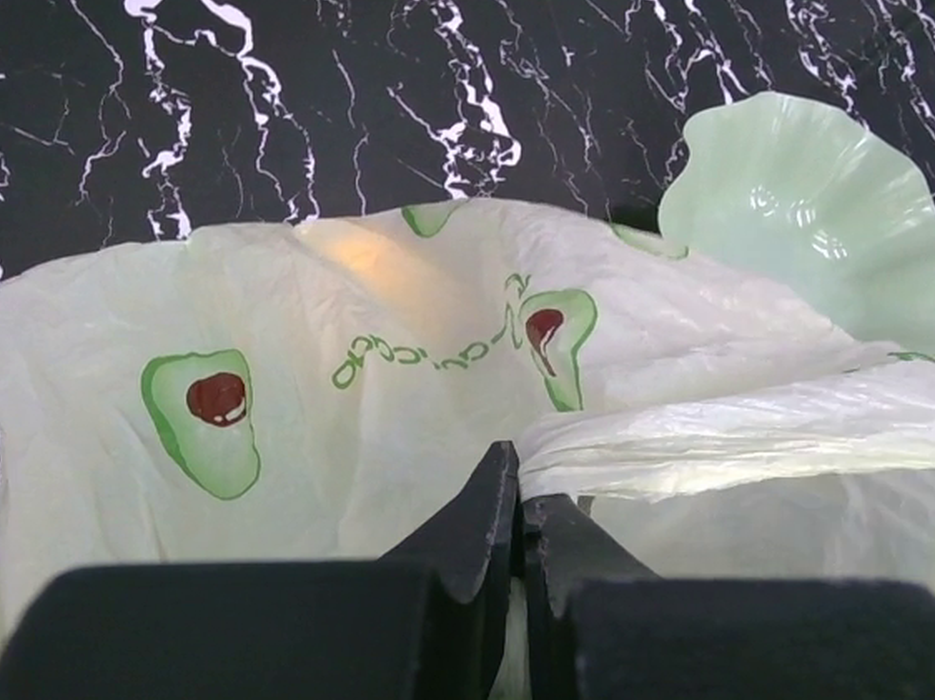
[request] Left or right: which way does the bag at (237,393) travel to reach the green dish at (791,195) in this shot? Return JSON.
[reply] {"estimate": "right"}
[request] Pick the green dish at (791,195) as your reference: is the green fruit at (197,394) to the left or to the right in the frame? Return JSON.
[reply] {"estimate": "left"}
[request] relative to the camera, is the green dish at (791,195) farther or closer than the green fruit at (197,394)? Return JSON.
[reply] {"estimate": "farther"}
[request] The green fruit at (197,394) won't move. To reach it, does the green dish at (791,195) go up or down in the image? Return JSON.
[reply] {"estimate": "down"}
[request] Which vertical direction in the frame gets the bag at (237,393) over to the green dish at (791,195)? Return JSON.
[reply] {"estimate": "up"}
